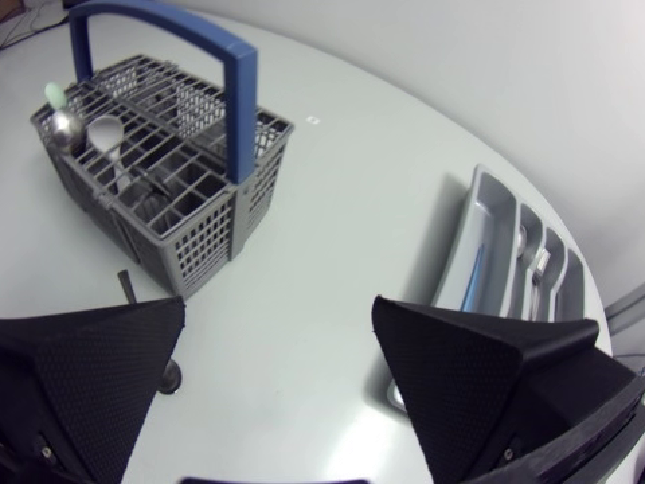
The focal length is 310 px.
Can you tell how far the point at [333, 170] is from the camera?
about 0.397 meters

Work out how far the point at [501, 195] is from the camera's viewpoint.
about 0.418 meters

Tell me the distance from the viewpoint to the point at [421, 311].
about 0.088 meters

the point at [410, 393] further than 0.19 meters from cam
no

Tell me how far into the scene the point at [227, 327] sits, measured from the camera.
about 0.258 meters

